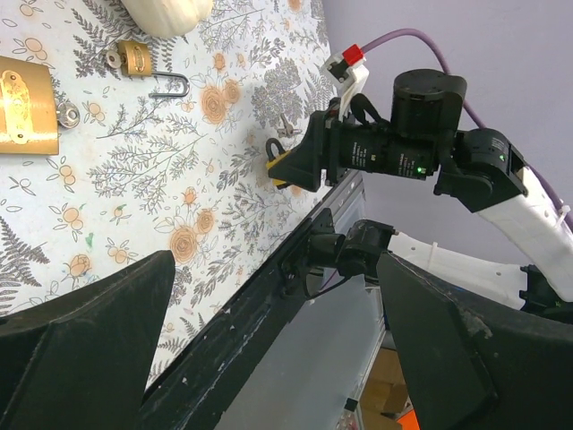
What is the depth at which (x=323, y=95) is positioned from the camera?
0.671 metres

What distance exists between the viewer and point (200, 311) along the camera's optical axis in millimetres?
422

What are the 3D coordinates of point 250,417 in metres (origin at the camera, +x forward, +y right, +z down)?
(0.521, -0.044, 0.297)

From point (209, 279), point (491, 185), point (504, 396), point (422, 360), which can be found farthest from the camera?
point (209, 279)

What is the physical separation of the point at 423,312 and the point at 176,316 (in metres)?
0.337

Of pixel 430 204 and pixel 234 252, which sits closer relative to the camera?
pixel 234 252

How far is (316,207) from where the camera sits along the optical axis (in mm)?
666

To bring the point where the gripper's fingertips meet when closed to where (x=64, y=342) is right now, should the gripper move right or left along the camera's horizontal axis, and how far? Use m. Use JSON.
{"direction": "left", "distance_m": 0.045}

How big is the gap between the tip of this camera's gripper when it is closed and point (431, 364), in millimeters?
71

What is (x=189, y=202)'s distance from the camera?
0.401m

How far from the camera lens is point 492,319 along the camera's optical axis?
0.078 m

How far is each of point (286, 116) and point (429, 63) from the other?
310mm

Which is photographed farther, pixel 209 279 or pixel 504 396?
pixel 209 279

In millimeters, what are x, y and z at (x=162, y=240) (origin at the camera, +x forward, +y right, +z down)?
(371, -124, 24)

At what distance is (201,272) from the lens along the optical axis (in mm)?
421

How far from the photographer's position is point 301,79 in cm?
59.8

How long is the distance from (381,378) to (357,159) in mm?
2126

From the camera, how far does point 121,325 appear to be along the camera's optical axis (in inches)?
3.98

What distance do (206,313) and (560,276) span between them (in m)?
0.431

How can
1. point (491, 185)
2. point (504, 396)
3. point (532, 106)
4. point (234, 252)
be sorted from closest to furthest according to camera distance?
1. point (504, 396)
2. point (491, 185)
3. point (234, 252)
4. point (532, 106)

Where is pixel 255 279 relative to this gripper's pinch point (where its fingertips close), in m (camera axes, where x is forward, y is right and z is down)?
(0.372, -0.034, 0.072)

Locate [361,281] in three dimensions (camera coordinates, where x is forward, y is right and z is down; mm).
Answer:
(900, 210, 163)

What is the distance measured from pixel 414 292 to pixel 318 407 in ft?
2.328

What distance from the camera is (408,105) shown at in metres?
0.353

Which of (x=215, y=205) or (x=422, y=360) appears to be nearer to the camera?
(x=422, y=360)

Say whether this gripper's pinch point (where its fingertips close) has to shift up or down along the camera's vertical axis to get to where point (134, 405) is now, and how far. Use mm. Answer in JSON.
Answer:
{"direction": "down", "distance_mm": 42}

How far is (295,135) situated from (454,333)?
0.532m
